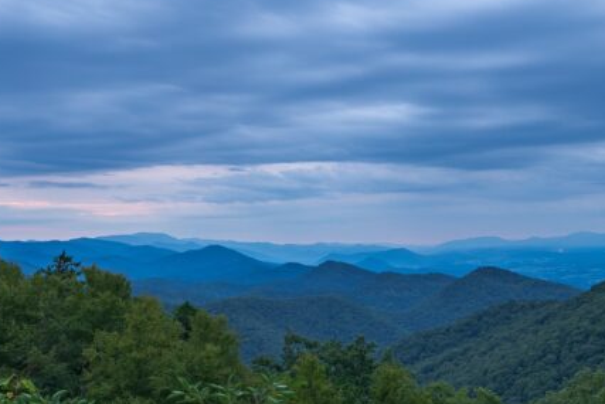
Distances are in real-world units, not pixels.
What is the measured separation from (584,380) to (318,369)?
1805 centimetres

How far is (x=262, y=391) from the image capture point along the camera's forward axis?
3.27 metres

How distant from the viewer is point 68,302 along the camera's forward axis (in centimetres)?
2832

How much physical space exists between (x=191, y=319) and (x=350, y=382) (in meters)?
7.65

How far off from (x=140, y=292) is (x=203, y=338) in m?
3.10

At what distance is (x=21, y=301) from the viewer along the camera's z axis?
25.4 meters

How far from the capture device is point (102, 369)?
83.1ft

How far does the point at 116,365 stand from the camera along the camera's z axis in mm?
25105

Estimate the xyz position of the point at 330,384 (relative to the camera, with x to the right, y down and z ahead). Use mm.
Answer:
(1051, 6552, 29148)

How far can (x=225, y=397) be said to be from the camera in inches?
127

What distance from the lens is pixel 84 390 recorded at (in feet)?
82.3

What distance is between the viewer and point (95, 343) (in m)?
26.9

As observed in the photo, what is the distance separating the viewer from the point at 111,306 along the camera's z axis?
2876 cm

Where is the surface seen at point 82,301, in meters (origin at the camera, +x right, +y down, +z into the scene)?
(-7.23, 3.38, 28.58)

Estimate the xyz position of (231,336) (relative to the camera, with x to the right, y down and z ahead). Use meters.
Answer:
(-2.59, 5.12, 31.35)
